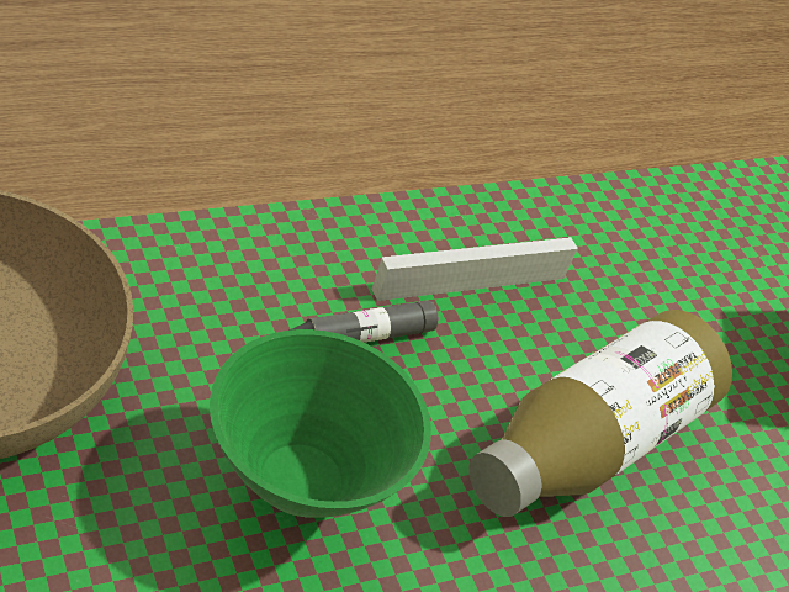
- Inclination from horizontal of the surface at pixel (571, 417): 25°
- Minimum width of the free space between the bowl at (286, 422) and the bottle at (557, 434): 2.9 centimeters
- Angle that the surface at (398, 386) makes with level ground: 69°
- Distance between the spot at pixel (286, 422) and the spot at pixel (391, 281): 10.7 centimeters
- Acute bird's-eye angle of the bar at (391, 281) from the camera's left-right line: 21°
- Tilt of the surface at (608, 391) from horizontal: 3°
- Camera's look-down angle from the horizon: 44°
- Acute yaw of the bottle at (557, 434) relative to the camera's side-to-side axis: 42°
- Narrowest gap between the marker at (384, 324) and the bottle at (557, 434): 6.5 centimeters
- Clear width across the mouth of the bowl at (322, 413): 8.5 centimeters
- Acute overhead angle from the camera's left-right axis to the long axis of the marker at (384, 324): 23°
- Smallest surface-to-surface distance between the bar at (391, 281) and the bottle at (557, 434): 5.9 centimeters
